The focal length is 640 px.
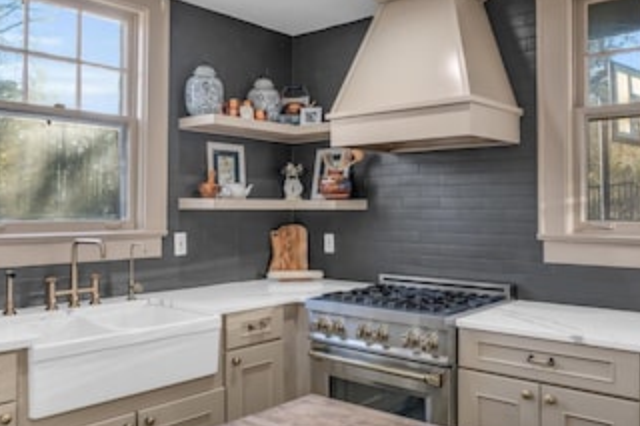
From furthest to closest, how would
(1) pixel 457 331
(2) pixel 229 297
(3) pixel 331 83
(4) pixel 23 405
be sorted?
(3) pixel 331 83 > (2) pixel 229 297 > (1) pixel 457 331 > (4) pixel 23 405

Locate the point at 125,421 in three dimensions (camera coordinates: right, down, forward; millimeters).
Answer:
(-771, 821, 2517)

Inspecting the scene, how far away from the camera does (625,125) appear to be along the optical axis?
3.03 m

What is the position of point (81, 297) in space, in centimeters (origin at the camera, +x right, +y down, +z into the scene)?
(-116, 41, 307)

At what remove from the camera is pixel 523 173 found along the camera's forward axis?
3.26m

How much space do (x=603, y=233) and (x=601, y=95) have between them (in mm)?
668

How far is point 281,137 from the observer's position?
12.8ft

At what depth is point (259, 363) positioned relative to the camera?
10.2 ft

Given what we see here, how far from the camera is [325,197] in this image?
12.7ft

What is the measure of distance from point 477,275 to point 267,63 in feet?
6.16

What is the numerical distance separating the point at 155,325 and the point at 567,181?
80.1 inches

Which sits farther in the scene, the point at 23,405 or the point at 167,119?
the point at 167,119

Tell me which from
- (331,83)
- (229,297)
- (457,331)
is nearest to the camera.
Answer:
(457,331)

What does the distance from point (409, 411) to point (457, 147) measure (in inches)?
55.5

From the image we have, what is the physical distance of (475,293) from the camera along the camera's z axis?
336 cm

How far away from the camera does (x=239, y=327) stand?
119 inches

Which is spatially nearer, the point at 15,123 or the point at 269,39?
the point at 15,123

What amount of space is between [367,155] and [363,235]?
1.61 feet

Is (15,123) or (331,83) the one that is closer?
(15,123)

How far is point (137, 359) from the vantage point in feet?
8.16

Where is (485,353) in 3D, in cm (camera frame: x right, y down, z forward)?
(69, 58, 267)

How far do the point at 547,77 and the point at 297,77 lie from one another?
1689 millimetres

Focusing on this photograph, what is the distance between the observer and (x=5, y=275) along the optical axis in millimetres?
2804
